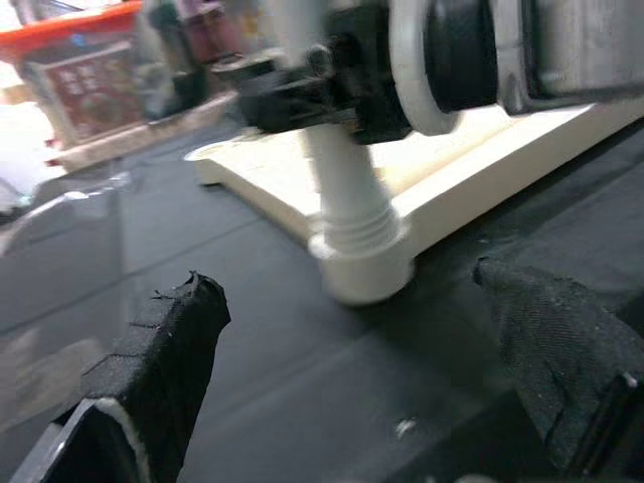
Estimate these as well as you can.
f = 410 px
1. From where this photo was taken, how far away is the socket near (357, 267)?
8.7 in.
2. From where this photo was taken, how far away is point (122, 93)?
40.7 in.
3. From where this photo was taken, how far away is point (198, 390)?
3.4 in.
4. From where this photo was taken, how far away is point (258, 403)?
7.7 in.
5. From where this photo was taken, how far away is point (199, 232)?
15.0 in.
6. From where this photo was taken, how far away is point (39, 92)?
38.2 in.
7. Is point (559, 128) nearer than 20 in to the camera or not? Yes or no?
Yes.
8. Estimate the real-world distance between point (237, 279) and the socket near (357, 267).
4.4 in.
